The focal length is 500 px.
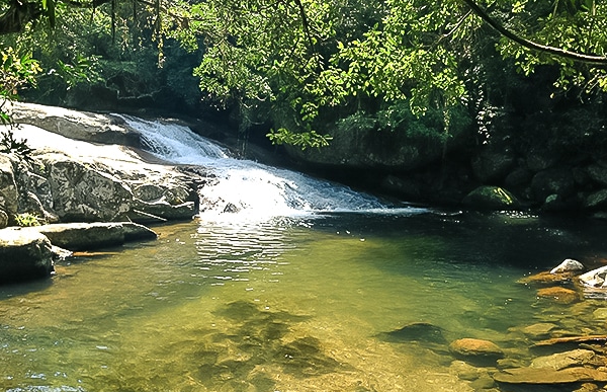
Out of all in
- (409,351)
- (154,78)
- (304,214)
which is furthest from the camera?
(154,78)

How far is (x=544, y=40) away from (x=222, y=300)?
6097 millimetres

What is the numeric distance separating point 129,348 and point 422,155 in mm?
16770

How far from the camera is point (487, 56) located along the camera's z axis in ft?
61.4

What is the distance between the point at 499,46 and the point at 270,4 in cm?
436

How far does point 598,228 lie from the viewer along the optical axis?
15.0 meters

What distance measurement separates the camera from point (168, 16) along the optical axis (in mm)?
8941

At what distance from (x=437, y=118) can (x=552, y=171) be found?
15.7 feet

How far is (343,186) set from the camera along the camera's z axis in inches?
818

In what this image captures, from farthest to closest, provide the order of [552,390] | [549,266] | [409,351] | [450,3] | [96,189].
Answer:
[96,189] > [549,266] > [450,3] > [409,351] > [552,390]

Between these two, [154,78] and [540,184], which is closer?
[540,184]

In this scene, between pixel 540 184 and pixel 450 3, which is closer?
pixel 450 3

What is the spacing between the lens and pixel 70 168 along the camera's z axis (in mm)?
12239

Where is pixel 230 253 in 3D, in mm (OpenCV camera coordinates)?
(-1571, 1235, 10668)

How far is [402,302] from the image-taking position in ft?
25.0

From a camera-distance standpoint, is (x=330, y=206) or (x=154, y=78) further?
(x=154, y=78)

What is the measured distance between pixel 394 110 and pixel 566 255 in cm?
937

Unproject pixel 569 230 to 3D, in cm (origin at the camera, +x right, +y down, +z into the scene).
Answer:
(784, 102, 1461)

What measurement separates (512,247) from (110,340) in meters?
9.64

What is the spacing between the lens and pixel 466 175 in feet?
69.6

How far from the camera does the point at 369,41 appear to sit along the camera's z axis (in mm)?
8057

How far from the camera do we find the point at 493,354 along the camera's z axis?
5660 mm

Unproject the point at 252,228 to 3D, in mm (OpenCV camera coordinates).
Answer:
(-1426, 904, 13900)
